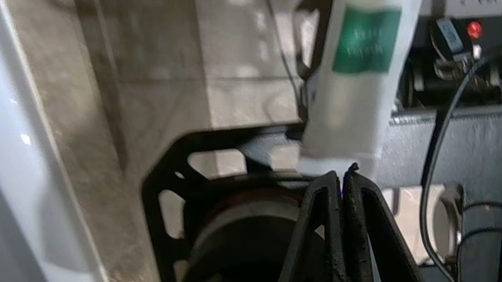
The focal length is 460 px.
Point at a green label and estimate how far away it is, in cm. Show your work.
Location: (356, 56)
Opposite edges: (339, 33), (394, 46)
Size in pixels = sqrt((394 - 339)**2 + (46 - 33)**2) = 57 px
Real size ~ 2.4 cm
Distance from the camera = focal length * real size / size in pixels = 460 * 2.4 / 57 = 19.4 cm
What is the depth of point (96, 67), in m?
0.477
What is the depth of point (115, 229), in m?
0.579
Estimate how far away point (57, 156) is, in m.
0.513
